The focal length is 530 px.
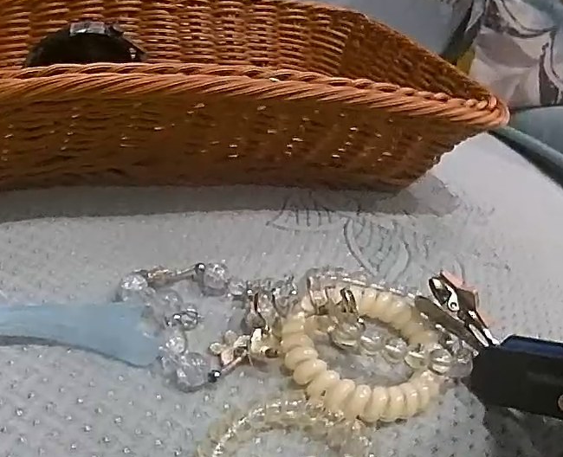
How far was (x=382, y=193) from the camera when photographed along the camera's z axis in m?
0.274

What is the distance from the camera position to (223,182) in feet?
0.796

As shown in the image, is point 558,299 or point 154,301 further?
point 558,299

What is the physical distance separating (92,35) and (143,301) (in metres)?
0.138

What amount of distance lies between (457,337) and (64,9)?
0.975ft

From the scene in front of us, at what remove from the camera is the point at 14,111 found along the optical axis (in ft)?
0.559

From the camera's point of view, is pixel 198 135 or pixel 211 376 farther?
pixel 198 135

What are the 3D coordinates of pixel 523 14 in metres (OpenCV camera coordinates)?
(0.228, -0.212, 0.440)

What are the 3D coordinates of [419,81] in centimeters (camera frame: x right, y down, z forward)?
(8.2, -8.9, 30.2)

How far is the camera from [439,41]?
55.3cm

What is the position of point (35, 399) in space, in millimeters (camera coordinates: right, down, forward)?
(-67, 44, 128)

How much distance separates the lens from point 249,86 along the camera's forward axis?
18.8 cm

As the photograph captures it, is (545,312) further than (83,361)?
Yes

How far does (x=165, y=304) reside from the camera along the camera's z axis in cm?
16.9

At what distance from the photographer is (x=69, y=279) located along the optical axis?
6.74 inches

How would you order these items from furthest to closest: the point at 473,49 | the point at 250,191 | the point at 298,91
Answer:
the point at 473,49, the point at 250,191, the point at 298,91

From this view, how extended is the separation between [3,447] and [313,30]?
339 millimetres

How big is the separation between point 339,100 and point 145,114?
7.2 centimetres

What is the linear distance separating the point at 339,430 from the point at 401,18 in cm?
56.9

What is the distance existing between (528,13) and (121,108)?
0.418 meters

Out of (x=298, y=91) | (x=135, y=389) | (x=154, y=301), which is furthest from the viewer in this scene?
(x=298, y=91)

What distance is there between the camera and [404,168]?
0.263m

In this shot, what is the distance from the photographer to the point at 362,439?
13.8 cm
